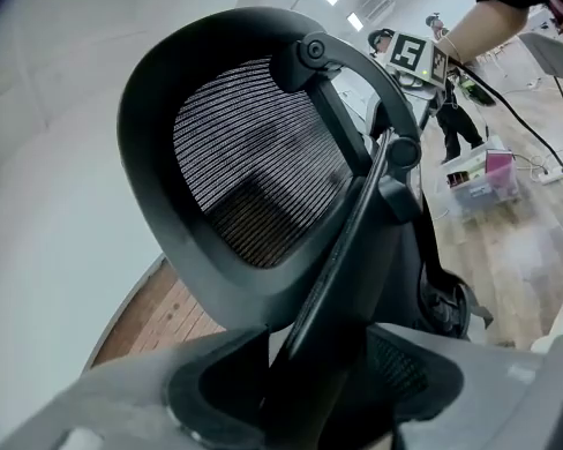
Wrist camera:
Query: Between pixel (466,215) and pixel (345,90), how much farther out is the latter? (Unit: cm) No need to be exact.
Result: The front-to-back separation from pixel (466,215) back to pixel (345,90) is 210 cm.
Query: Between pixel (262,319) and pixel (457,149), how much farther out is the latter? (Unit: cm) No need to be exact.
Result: The front-to-back separation from pixel (262,319) back to pixel (457,149) is 105 cm.
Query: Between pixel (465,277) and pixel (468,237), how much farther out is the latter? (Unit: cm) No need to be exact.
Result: The front-to-back separation from pixel (465,277) back to pixel (468,237) is 11 cm.
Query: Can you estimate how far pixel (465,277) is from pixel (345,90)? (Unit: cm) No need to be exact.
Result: A string stretched from pixel (345,90) to pixel (465,277) would measure 390 cm.
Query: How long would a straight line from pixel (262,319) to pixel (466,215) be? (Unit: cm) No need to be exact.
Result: Measured in 3D, the distance from pixel (262,319) to pixel (466,215) is 156 cm.
